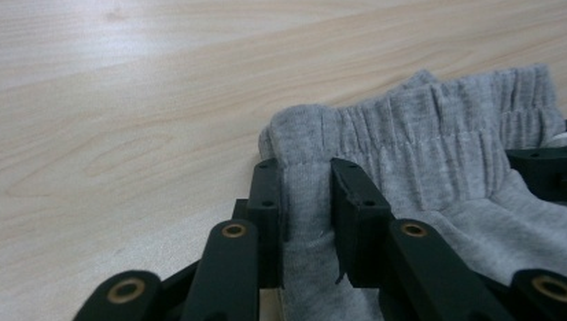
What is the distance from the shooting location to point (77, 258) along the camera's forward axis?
0.10 metres

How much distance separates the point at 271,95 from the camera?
155 millimetres

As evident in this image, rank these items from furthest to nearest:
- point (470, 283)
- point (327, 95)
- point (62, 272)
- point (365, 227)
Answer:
point (327, 95) > point (62, 272) > point (365, 227) > point (470, 283)

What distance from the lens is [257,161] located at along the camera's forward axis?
0.448 ft

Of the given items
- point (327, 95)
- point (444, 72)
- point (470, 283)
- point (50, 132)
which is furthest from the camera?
point (444, 72)

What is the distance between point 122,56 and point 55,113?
0.04 m

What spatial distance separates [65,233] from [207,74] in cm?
9.3

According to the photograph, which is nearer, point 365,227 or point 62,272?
point 365,227

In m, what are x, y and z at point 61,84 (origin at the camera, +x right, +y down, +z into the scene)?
(-0.101, -0.035, 0.133)

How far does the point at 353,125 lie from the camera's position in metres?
0.12

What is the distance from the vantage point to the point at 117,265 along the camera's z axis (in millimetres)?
107

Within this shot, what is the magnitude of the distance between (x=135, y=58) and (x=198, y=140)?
0.06m

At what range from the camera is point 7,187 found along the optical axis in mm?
111

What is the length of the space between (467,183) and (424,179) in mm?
17

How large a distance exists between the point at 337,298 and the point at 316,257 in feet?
0.04

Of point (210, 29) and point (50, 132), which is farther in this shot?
point (210, 29)

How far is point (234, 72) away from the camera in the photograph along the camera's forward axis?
15.7 centimetres

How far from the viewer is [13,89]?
0.13m

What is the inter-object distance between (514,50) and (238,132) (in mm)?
220

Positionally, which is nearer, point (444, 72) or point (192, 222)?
point (192, 222)

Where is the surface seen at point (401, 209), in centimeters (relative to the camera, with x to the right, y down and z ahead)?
(4.7, 1.9, 11.9)

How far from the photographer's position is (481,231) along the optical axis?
0.11 m

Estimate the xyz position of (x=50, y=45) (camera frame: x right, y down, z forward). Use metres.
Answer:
(-0.112, -0.055, 0.141)
